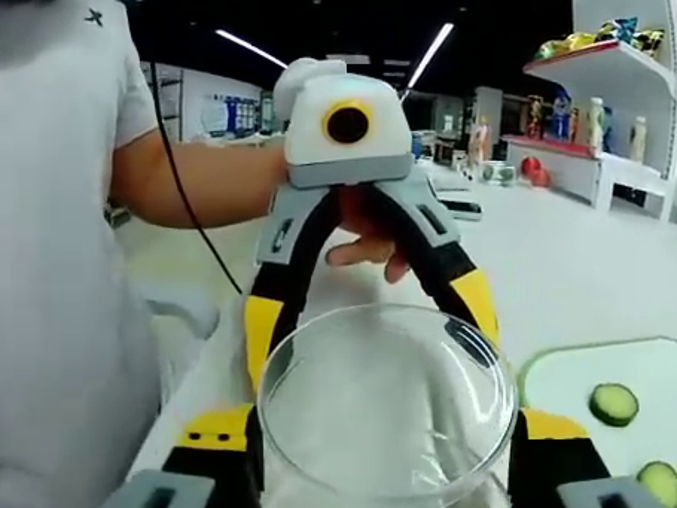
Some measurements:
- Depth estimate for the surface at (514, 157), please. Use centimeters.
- 111.2 centimeters
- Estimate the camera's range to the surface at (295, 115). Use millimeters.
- 167 millimeters
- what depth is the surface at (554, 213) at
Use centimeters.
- 53.9 centimeters
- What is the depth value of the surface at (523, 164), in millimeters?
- 841 millimeters
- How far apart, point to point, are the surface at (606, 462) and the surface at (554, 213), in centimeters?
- 58.9 centimeters
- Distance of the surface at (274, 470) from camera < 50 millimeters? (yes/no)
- No
